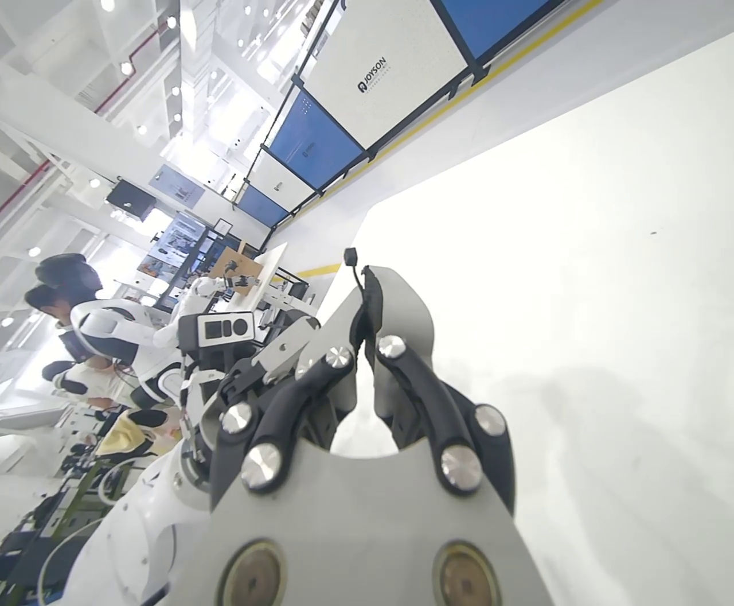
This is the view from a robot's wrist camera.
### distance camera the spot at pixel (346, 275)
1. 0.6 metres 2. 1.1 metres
1

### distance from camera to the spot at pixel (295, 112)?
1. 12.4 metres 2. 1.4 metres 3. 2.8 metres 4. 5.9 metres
3

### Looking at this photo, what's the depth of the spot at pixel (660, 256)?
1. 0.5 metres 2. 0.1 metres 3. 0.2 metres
3

